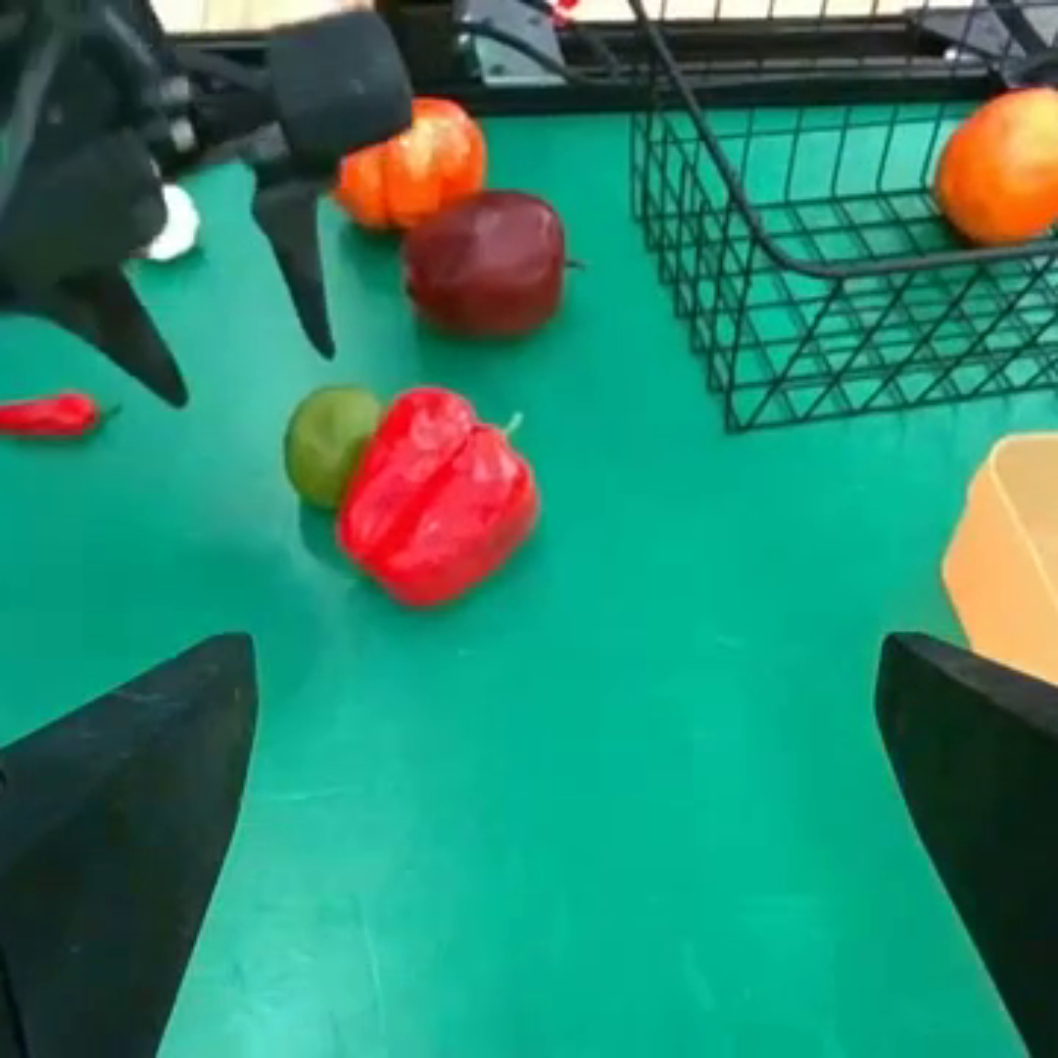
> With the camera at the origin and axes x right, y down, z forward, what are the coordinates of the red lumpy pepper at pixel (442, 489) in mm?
(-21, -12, 352)
